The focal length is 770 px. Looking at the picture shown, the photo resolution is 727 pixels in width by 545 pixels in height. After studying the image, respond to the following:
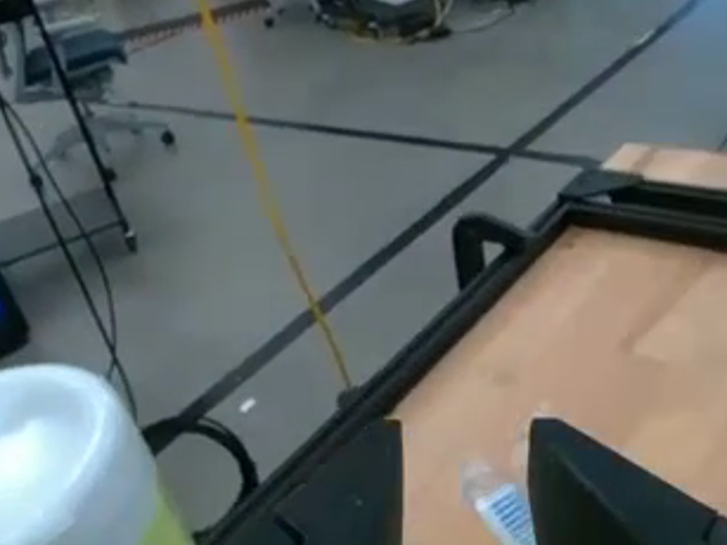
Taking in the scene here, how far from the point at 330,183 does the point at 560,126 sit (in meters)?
0.952

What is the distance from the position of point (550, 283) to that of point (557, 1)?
442.1 centimetres

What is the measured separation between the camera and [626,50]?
3.689 metres

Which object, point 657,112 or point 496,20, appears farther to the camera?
point 496,20

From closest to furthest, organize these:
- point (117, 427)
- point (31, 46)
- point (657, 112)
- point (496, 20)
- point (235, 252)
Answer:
point (117, 427) → point (235, 252) → point (657, 112) → point (31, 46) → point (496, 20)

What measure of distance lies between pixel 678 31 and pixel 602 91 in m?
0.788

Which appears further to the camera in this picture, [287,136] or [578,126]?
[287,136]

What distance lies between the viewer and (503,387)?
543mm

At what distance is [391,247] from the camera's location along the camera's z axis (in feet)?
8.328

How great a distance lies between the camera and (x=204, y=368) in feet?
7.167

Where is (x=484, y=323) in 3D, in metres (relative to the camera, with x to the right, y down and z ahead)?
(0.097, 0.041, 0.612)

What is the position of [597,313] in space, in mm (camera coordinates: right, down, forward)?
(183, 33, 591)

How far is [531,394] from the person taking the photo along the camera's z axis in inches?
20.85

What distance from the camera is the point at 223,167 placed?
3466mm

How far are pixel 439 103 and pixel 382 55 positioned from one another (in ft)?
3.076

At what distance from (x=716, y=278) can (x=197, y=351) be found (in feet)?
6.056

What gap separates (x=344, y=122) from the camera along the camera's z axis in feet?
11.903

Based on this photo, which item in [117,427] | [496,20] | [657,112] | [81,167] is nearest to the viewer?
[117,427]

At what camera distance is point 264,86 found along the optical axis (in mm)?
4337

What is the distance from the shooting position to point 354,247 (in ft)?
8.508

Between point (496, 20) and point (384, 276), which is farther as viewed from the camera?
point (496, 20)

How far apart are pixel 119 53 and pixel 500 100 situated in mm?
1732

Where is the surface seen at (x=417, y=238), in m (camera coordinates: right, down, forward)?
(0.183, -0.112, 2.563)
